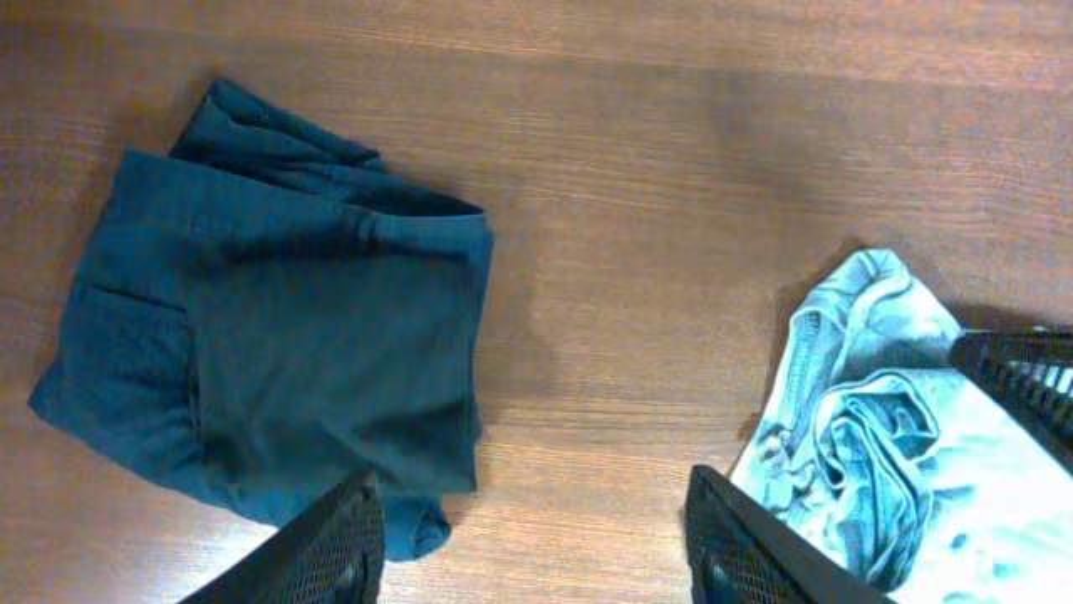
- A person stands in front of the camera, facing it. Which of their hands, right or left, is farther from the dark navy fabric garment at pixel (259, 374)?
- Left
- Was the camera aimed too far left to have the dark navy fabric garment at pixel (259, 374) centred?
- No
